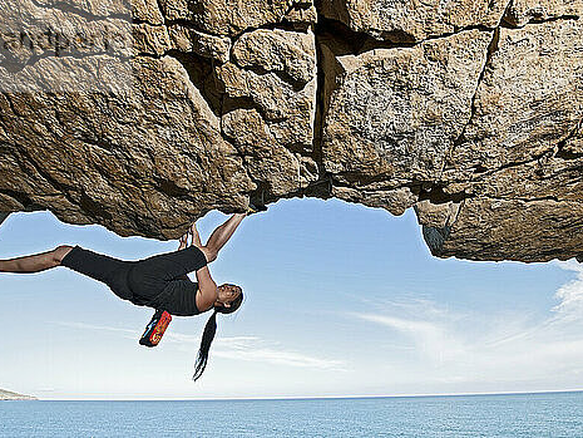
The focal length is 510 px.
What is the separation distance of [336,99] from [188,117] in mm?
623

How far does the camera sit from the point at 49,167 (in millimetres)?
2567

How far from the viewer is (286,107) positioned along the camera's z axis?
208cm

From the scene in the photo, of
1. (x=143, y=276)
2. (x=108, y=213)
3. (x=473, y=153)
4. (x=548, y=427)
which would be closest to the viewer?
(x=473, y=153)

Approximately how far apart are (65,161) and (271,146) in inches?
39.2

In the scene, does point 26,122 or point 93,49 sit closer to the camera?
point 93,49

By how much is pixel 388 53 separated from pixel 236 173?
40.2 inches

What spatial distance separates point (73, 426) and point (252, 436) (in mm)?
31881

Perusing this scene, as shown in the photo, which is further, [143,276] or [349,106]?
[143,276]

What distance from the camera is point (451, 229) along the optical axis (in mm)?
3106

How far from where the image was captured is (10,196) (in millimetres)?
2925

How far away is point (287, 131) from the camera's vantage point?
2225 millimetres

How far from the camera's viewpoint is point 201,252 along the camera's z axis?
3553 mm

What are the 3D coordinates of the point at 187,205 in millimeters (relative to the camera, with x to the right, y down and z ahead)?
(-567, -76, 2833)

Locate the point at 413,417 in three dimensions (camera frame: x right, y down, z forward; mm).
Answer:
(17410, 28333, 72335)

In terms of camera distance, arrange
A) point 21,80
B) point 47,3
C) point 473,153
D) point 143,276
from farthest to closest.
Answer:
point 143,276 → point 473,153 → point 21,80 → point 47,3

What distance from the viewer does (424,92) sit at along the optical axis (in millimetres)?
1988

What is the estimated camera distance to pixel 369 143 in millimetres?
2316

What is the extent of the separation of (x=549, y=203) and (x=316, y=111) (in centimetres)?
165

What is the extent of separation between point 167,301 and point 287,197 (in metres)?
1.66

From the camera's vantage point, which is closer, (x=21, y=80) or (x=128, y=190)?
(x=21, y=80)

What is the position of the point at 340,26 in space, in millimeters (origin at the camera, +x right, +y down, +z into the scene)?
(166, -650, 1727)

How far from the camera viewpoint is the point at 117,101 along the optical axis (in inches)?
81.8
